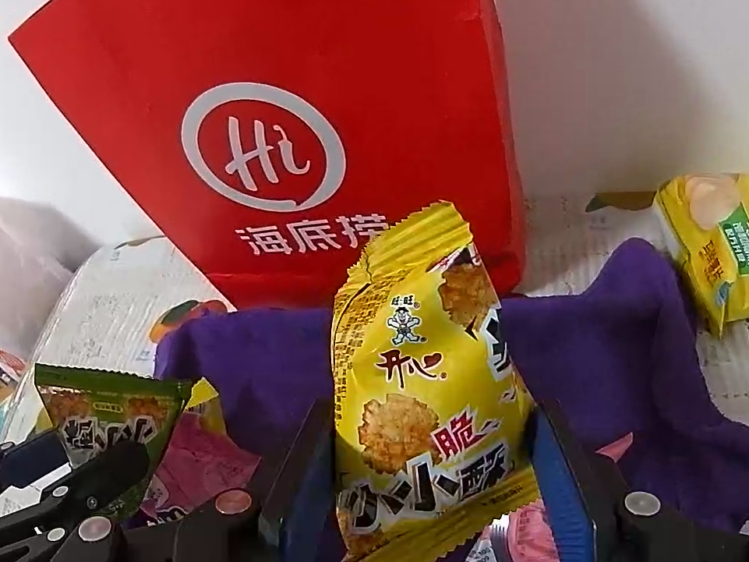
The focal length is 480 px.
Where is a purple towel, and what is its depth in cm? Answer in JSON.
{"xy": [611, 350], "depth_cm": 25.8}
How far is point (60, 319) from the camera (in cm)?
40.5
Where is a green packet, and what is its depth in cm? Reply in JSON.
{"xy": [96, 410], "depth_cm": 15.5}
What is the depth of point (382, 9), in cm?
15.0
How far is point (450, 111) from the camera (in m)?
0.19
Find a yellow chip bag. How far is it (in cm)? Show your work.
Location: (433, 403)
Edge pixels: (335, 402), (525, 388)
Size in pixels = sqrt((525 - 335)^2 + (402 - 388)^2) = 191 px
Actual size: about 4.5 cm
Distance from the camera = focal length * actual size / size in pixels = 480 * 4.5 / 191 = 11.3 cm
